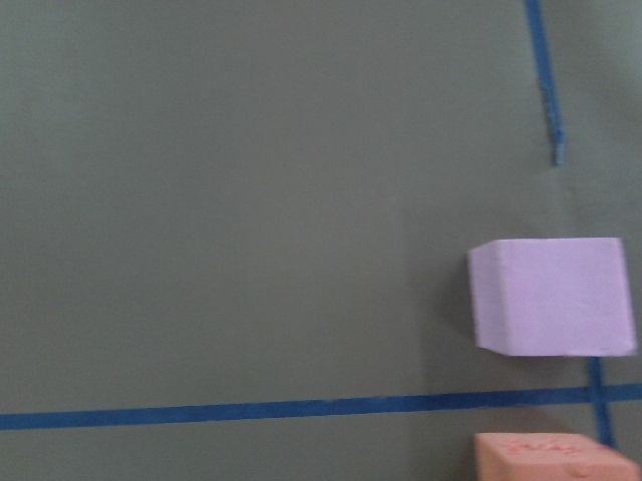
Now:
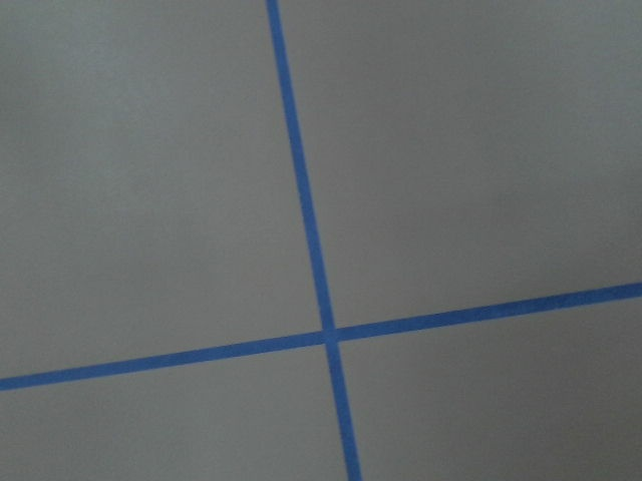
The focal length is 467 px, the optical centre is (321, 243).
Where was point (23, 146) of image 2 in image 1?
out of view
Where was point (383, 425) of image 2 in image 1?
out of view
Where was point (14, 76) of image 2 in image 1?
out of view
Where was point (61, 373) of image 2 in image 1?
out of view
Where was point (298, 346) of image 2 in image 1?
out of view
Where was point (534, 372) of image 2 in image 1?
out of view
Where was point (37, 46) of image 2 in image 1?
out of view
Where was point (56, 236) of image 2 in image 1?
out of view
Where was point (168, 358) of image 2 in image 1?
out of view
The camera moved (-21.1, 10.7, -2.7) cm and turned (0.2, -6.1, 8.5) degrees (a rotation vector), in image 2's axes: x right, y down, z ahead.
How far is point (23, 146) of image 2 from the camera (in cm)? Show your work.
Same point in image 1: out of view, so can't triangulate
Depth: about 40.3 cm
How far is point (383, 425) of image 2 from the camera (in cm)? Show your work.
Same point in image 1: out of view, so can't triangulate
Depth: about 32.9 cm
